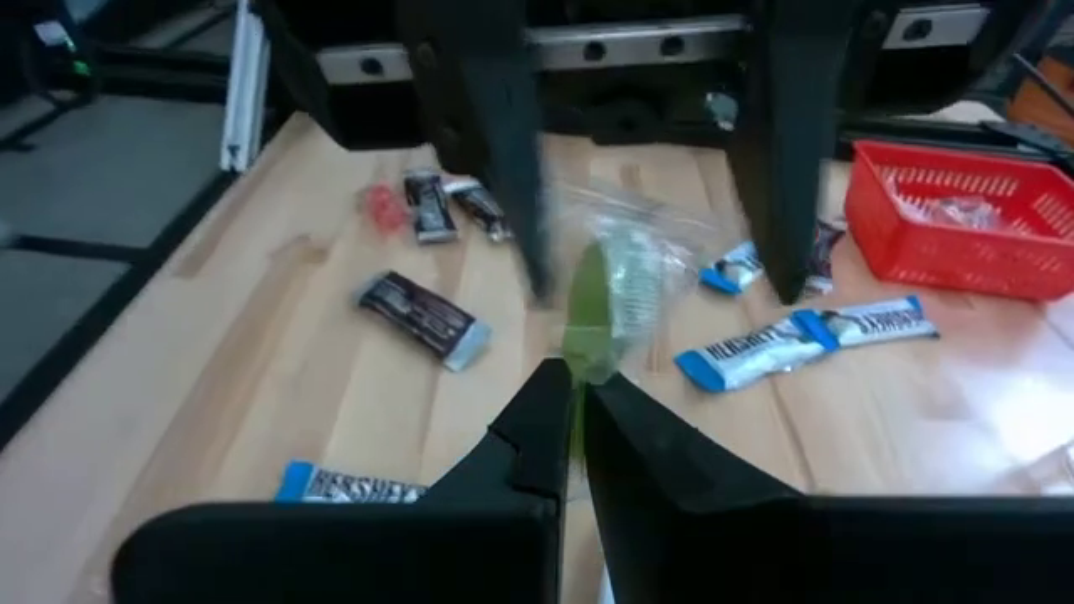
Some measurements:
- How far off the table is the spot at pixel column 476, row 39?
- Its height is 193 mm.
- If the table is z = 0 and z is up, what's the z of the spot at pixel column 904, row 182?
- Its height is 34 mm.
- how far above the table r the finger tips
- The tips are 145 mm up.
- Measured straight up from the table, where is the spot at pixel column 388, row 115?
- Its height is 157 mm.
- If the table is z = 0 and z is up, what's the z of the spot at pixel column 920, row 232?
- It's 47 mm up.
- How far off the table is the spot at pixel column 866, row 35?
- It's 198 mm up.
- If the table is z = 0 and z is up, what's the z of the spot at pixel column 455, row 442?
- It's 0 mm up.
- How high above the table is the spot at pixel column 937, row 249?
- It's 36 mm up.
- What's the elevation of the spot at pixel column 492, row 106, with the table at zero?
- It's 184 mm up.
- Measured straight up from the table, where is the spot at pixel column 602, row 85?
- It's 174 mm up.
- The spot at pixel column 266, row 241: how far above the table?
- Its height is 0 mm.
